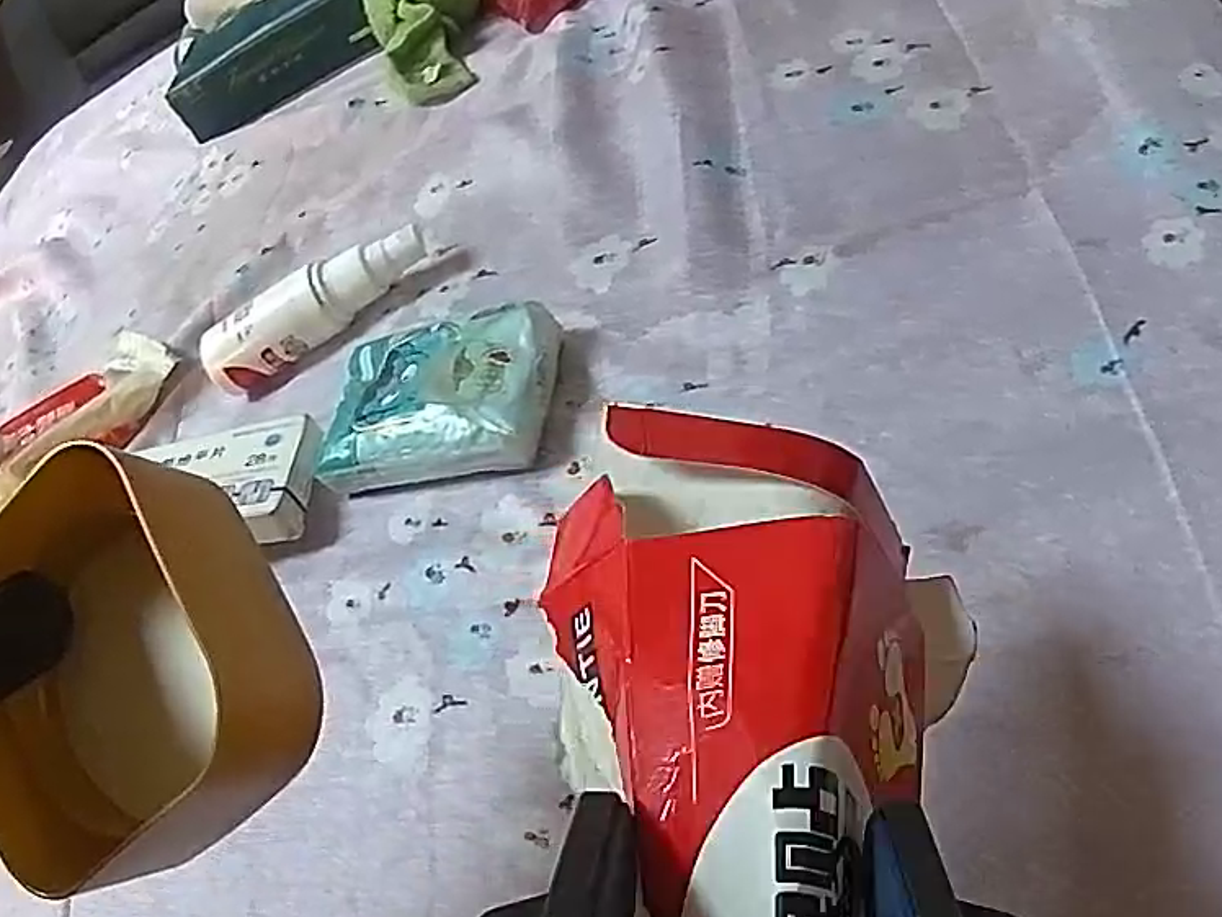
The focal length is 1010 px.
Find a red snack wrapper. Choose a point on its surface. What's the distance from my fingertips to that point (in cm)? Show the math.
Where the fingertips would meet: at (748, 837), depth ≈ 12.9 cm
Red snack wrapper: at (753, 662), depth ≈ 11.4 cm
Forward = object depth − fingertip depth = 11.4 − 12.9 = -1.5 cm
Right of the fingertips ≈ 0.0 cm
Down from the fingertips ≈ -2.5 cm
Total distance = √(forward² + right² + down²) = √((-1.5)² + 0.0² + (-2.5)²) = 2.9 cm
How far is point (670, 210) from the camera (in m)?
0.317
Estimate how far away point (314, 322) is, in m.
0.331
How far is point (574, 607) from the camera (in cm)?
13.3
